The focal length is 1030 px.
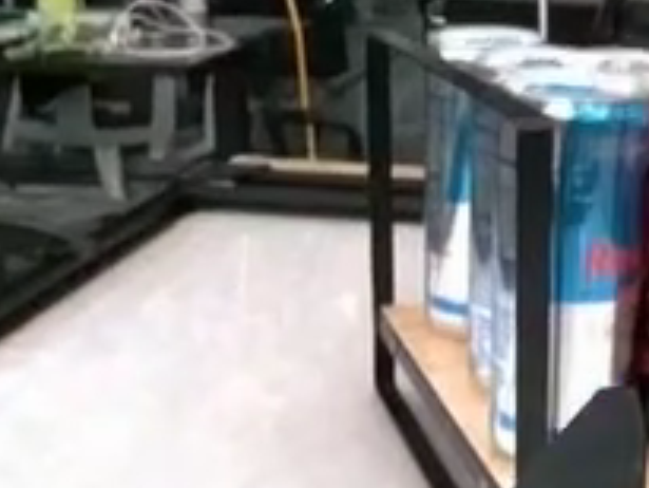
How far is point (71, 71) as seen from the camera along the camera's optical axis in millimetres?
2106

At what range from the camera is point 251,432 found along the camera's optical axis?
0.489 metres

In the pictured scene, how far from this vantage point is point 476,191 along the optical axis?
1.219 feet

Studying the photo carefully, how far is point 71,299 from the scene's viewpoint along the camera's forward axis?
25.92 inches

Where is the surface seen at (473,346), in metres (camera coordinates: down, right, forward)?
(0.043, 0.062, 0.421)

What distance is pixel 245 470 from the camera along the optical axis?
1.507 feet

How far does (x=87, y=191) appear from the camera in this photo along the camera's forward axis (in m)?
3.595

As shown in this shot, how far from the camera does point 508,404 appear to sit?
35.5cm

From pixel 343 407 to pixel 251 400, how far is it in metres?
0.046

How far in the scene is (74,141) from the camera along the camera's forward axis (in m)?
3.059

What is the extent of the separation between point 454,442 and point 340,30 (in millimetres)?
3276

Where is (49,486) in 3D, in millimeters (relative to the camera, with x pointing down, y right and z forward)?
(101, -110, 458)

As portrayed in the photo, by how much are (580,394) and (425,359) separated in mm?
107

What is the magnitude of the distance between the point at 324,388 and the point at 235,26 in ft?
6.586

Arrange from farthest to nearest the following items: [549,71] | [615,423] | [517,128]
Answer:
[549,71]
[517,128]
[615,423]

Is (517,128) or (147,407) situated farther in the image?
(147,407)

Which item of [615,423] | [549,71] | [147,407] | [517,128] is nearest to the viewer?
[615,423]

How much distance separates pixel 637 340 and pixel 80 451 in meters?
0.259

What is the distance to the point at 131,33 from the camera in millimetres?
2260

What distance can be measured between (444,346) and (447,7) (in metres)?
0.772

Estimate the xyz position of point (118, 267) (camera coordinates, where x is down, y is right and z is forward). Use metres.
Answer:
(0.016, -0.128, 0.709)

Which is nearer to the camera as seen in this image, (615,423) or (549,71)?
(615,423)
